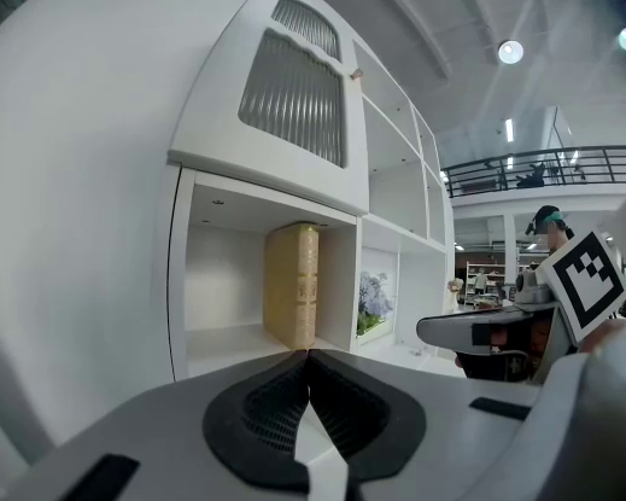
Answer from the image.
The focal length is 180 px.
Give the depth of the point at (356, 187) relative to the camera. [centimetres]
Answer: about 29.3 centimetres
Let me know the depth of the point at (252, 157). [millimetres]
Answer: about 182 millimetres
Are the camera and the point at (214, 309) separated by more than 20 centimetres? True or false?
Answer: true
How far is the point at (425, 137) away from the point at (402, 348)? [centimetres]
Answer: about 111.7 centimetres
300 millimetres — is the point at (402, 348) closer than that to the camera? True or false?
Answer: false
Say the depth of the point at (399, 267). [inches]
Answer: about 36.7 inches
